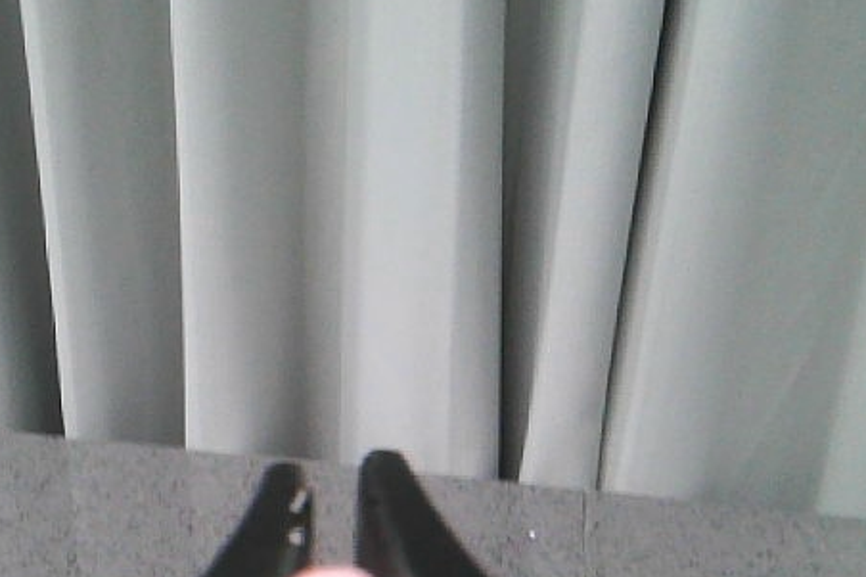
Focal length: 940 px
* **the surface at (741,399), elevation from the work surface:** 5 cm
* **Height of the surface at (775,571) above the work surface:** 0 cm
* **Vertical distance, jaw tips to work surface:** 20 cm
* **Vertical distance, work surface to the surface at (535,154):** 18 cm
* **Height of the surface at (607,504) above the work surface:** 0 cm
